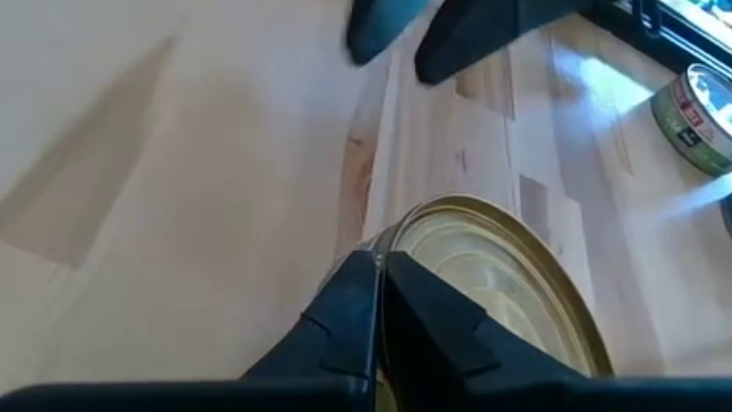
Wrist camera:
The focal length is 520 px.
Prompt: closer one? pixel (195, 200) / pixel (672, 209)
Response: pixel (195, 200)

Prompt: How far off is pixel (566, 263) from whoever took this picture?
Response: 0.274 m

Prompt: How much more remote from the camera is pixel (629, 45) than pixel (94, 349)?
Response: 0.319 m

